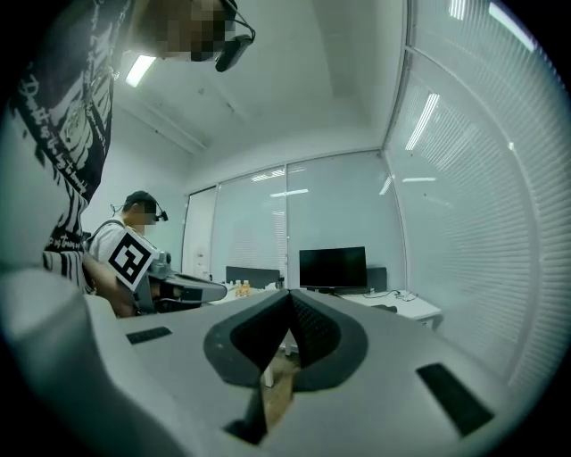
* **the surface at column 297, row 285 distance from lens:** 137.5 centimetres
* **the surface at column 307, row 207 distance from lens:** 159.2 centimetres
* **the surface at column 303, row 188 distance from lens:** 168.3 centimetres
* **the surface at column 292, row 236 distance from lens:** 155.6 centimetres
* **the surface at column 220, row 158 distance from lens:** 259.0 centimetres
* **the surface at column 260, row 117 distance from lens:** 240.8 centimetres
